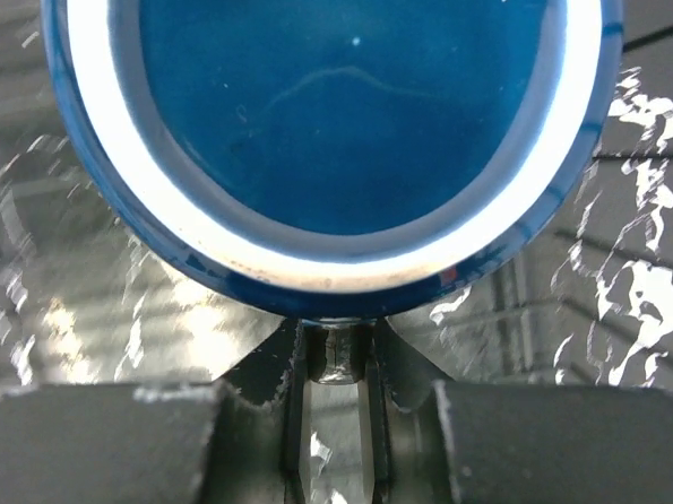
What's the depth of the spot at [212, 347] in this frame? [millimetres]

It's about 187 mm away.

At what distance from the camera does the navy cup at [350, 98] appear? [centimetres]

It's roughly 8.0 cm from the lens.

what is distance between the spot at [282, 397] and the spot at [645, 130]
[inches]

7.1 in or so.

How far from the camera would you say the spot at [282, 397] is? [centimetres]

7.0 cm from the camera.

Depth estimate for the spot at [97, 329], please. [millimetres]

That's 185 mm.

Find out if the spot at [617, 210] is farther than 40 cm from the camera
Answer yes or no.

No

